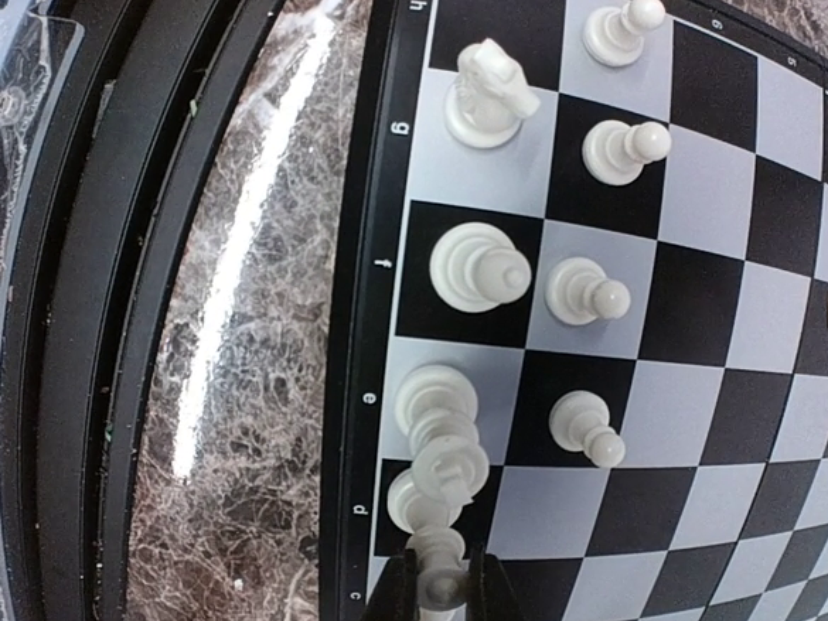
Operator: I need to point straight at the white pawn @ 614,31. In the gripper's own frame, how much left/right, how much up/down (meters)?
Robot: 0.040 m right / 0.109 m up
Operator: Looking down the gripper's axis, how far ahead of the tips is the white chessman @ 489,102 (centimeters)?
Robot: About 3.3 cm
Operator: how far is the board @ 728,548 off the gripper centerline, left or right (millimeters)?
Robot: 102 mm right
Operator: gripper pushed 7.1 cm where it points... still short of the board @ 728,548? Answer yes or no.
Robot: No
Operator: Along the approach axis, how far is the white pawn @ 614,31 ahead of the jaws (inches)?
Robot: About 2.1 in
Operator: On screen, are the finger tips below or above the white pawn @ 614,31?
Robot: Below
